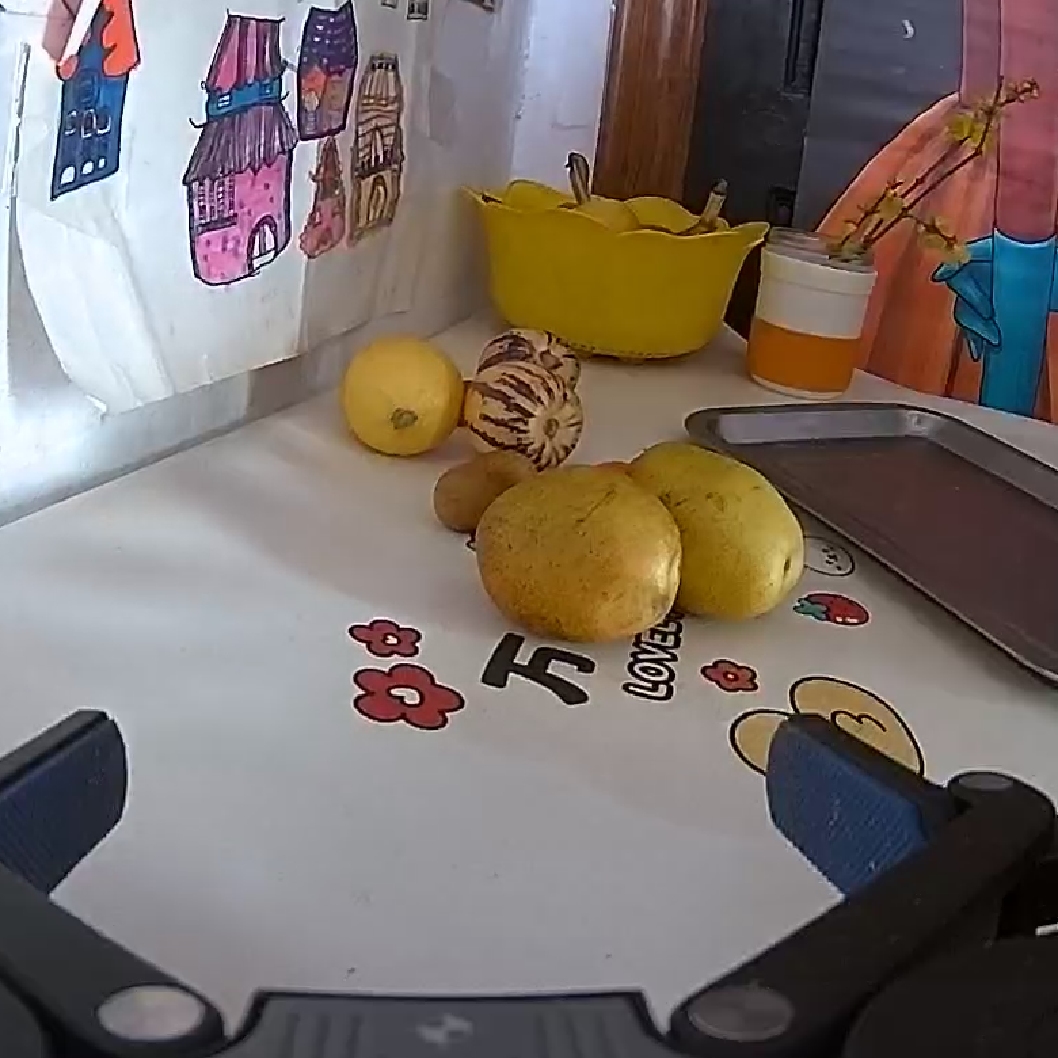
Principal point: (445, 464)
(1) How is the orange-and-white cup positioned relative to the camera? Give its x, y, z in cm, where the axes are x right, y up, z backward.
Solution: (24.5, 11.5, -63.6)
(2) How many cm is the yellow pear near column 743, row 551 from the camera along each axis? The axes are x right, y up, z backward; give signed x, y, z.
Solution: (9.7, -2.4, -31.7)
